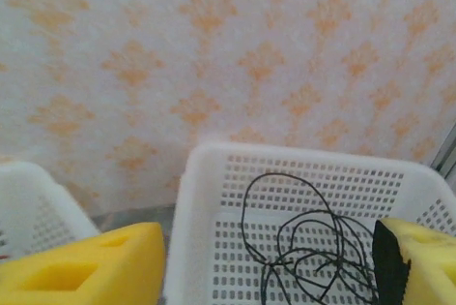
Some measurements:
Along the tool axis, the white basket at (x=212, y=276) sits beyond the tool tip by 23.8 cm.
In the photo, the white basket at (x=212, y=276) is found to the left of the gripper.
